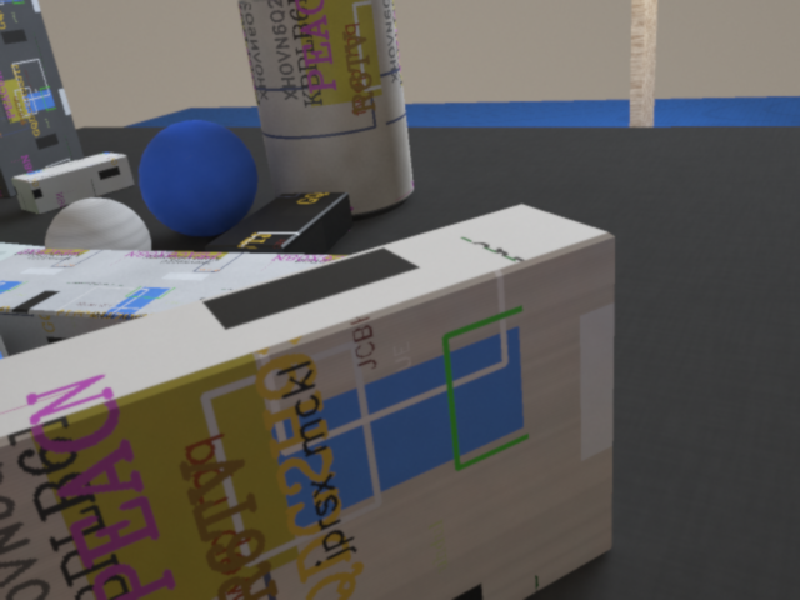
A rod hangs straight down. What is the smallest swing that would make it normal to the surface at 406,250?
0°
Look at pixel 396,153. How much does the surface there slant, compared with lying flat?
90°
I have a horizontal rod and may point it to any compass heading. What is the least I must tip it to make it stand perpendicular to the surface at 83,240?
27°
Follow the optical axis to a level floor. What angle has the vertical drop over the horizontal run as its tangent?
24°
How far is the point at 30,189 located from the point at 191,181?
168 millimetres
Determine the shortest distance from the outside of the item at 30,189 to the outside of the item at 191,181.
116 millimetres
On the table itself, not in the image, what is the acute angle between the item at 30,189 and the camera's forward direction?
44°
